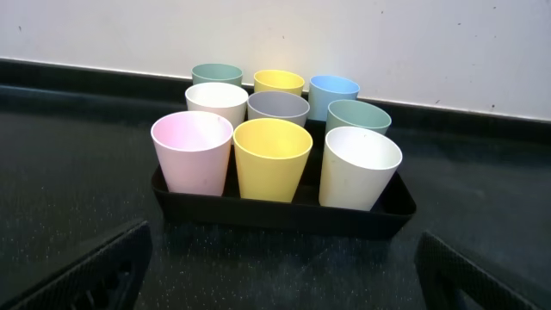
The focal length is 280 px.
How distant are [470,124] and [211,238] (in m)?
0.490

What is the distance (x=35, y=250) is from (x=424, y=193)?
426mm

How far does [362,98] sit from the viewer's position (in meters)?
0.484

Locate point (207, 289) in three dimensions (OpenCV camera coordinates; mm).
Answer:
(-51, 109, 227)

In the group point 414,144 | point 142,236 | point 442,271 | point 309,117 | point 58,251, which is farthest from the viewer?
point 414,144

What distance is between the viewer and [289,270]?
0.818 feet

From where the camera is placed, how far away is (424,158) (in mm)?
438

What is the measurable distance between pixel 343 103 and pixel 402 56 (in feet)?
0.565

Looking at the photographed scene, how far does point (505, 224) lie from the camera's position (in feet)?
1.077

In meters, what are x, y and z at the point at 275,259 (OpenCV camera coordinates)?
(0.005, 0.096, 0.258)

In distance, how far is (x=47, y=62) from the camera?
0.482m

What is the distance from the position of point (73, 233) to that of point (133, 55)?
0.322 metres

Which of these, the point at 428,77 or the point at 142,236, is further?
the point at 428,77

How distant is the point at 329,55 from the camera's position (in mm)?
449

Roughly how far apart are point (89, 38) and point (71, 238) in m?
0.356

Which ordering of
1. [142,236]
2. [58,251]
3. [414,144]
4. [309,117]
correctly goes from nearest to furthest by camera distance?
[142,236] < [58,251] < [309,117] < [414,144]

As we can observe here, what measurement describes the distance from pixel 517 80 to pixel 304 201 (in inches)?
17.23

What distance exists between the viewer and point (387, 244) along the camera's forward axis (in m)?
0.285

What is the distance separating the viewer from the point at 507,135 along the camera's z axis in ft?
1.649

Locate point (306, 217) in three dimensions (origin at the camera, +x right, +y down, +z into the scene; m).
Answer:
(0.036, 0.060, 0.270)

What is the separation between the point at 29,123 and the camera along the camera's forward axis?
41.0 cm

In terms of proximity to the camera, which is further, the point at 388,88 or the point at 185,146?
the point at 388,88

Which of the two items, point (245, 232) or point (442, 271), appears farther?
point (245, 232)
